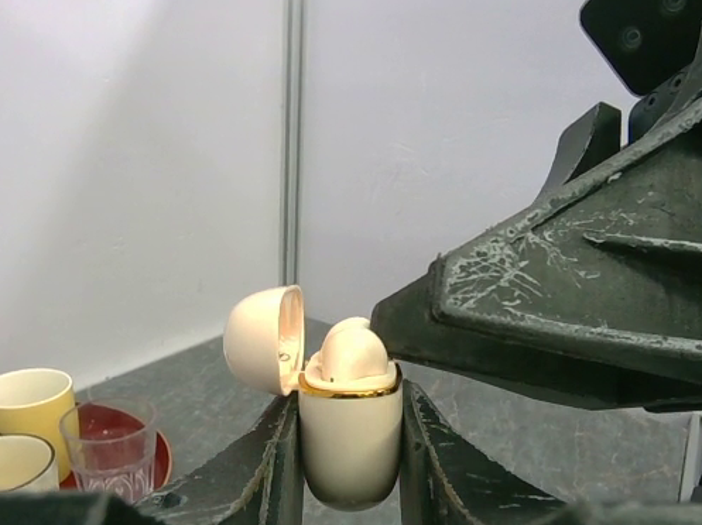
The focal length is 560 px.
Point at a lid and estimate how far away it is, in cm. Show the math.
Position in the image: (266, 325)
Edges: (264, 291), (264, 390)
Apparent size = 390 - 291 = 99 px
Actual size: about 2.1 cm
Depth = focal length * actual size / apparent size = 560 * 2.1 / 99 = 11.9 cm
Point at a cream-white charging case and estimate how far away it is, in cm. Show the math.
Position in the image: (348, 385)
Edges: (263, 291), (393, 486)
Apparent size = sqrt((393 - 263)^2 + (486 - 291)^2) = 234 px
Actual size: about 4.9 cm
Depth = focal length * actual size / apparent size = 560 * 4.9 / 234 = 11.7 cm
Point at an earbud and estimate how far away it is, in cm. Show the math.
Position in the image: (355, 354)
Edges: (321, 355), (381, 343)
Apparent size = sqrt((381 - 321)^2 + (355 - 343)^2) = 61 px
Actual size: about 1.3 cm
Depth = focal length * actual size / apparent size = 560 * 1.3 / 61 = 11.9 cm
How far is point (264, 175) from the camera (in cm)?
98.5
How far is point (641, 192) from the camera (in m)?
0.12
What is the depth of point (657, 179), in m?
0.12
